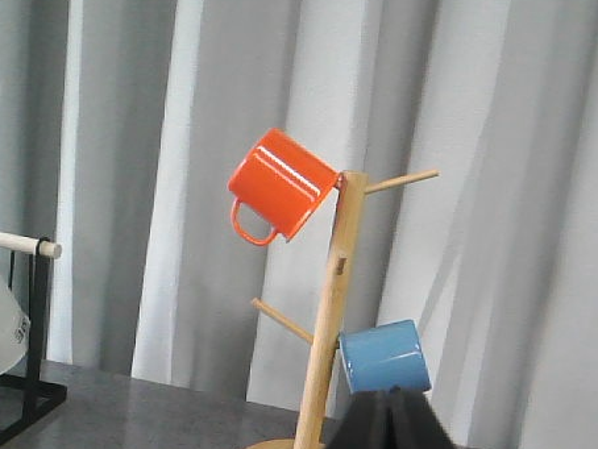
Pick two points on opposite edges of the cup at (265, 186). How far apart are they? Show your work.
Physical size ≈ 6.7 cm
Edges: (239, 166), (307, 218)
Apparent size = √((307 - 239)² + (218 - 166)²) = 86 px
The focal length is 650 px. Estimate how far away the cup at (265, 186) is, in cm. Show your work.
Distance = focal length × physical size / apparent size = 650 × 6.7 / 86 = 50.6 cm
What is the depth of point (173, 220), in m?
0.692
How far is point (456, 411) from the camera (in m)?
0.736
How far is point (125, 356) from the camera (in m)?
0.782
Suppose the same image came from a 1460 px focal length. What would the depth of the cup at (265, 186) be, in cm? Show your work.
Distance = focal length × physical size / apparent size = 1460 × 6.7 / 86 = 113.7 cm
